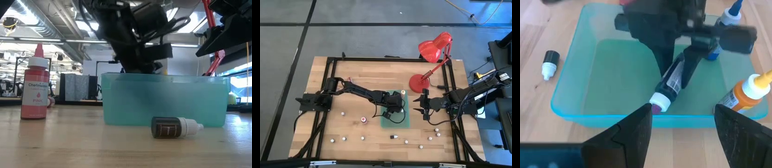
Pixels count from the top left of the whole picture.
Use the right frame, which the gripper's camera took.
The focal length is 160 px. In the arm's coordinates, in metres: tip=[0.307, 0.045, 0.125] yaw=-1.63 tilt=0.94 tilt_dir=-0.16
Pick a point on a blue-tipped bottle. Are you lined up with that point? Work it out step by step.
Blue-tipped bottle: pixel (724, 20)
Where the gripper would land, going straight down: (661, 153)
Offset right in the picture ≈ 0.083 m
Offset up in the picture ≈ 0.177 m
Picture right, in the arm's axes = (cos(yaw), sin(yaw)) = (cos(-1.63), sin(-1.63)) = (-0.059, -0.998)
Picture up, in the arm's axes = (-sin(yaw), cos(yaw)) = (0.998, -0.059)
Move = offset right · picture right + offset up · picture up = 0.083 · (-0.059, -0.998) + 0.177 · (0.998, -0.059) = (0.172, -0.093) m
Goal = tip + move = (0.307, 0.045) + (0.172, -0.093) = (0.479, -0.048) m
Distance to move = √(0.172² + (-0.093)²) = 0.196 m
Lined up (within 0.02 m)? 0.196 ≥ 0.02, so no
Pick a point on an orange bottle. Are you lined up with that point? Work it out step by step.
Orange bottle: pixel (748, 95)
Where the gripper would land, going straight down: (661, 153)
Offset right in the picture ≈ 0.091 m
Offset up in the picture ≈ 0.050 m
Picture right, in the arm's axes = (cos(yaw), sin(yaw)) = (cos(-1.63), sin(-1.63)) = (-0.059, -0.998)
Picture up, in the arm's axes = (-sin(yaw), cos(yaw)) = (0.998, -0.059)
Move = offset right · picture right + offset up · picture up = 0.091 · (-0.059, -0.998) + 0.050 · (0.998, -0.059) = (0.045, -0.094) m
Goal = tip + move = (0.307, 0.045) + (0.045, -0.094) = (0.352, -0.049) m
Distance to move = √(0.045² + (-0.094)²) = 0.104 m
Lined up (within 0.02 m)? 0.104 ≥ 0.02, so no
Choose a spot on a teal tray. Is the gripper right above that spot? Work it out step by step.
Teal tray: pixel (568, 104)
Where the gripper would land, going straight down: (661, 153)
Offset right in the picture ≈ -0.127 m
Offset up in the picture ≈ 0.053 m
Picture right, in the arm's axes = (cos(yaw), sin(yaw)) = (cos(-1.63), sin(-1.63)) = (-0.059, -0.998)
Picture up, in the arm's axes = (-sin(yaw), cos(yaw)) = (0.998, -0.059)
Move = offset right · picture right + offset up · picture up = -0.127 · (-0.059, -0.998) + 0.053 · (0.998, -0.059) = (0.060, 0.124) m
Goal = tip + move = (0.307, 0.045) + (0.060, 0.124) = (0.367, 0.169) m
Distance to move = √(0.060² + 0.124²) = 0.138 m
Lined up (within 0.02 m)? 0.138 ≥ 0.02, so no
